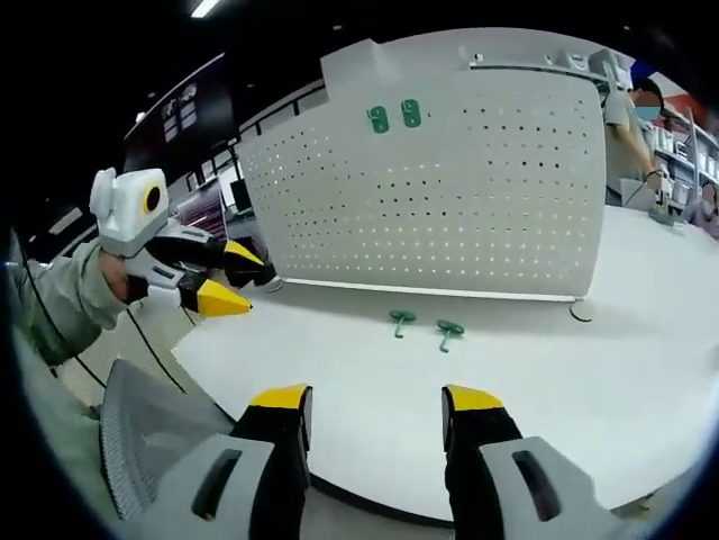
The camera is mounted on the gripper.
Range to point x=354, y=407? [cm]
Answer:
25.9 cm
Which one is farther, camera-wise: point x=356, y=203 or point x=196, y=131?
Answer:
point x=196, y=131
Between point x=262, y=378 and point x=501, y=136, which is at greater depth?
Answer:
point x=262, y=378
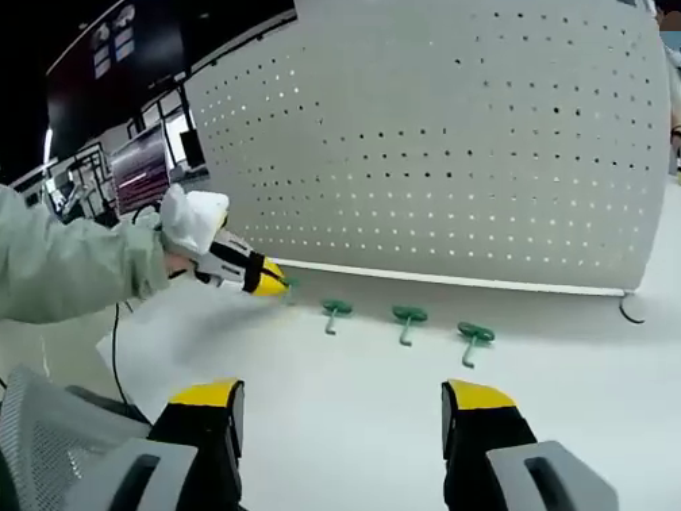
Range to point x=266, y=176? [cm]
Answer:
42.5 cm
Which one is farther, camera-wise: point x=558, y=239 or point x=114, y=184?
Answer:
point x=114, y=184
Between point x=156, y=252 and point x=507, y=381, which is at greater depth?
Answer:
point x=156, y=252
